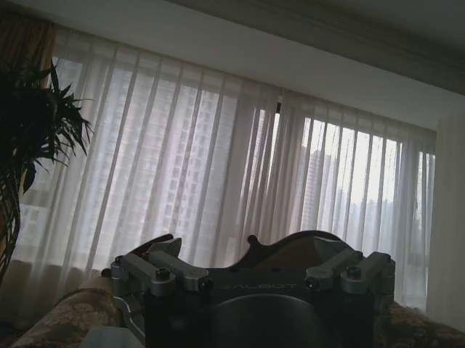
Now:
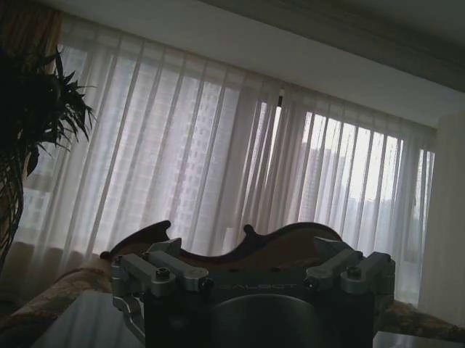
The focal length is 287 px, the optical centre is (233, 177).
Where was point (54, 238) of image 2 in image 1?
[52, 255]
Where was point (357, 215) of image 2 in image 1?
[359, 220]
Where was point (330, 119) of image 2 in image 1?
[329, 125]
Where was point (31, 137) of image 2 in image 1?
[27, 153]
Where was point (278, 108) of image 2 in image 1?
[277, 114]
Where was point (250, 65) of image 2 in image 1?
[247, 73]
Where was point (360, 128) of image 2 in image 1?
[359, 132]
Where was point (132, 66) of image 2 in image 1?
[128, 76]
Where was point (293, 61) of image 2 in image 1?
[291, 68]
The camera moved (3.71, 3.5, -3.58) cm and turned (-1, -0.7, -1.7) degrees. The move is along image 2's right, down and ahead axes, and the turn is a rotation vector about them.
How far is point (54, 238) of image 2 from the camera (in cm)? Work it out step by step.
Same point in image 1: (52, 255)
Lens distortion: small
With the camera's turn undone = (52, 255) rotated by (1, 0.7, 1.7) degrees = (56, 244)
Disparity in y = 244 - 238 = 6 px, too small to triangulate
Depth: about 223.1 cm
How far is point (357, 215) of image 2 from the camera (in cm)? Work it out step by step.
Same point in image 1: (359, 220)
Lens distortion: small
With the camera's turn undone = (359, 220) rotated by (1, 0.7, 1.7) degrees = (362, 219)
Disparity in x = 362 - 357 = 5 px, too small to triangulate
Depth: about 284.1 cm
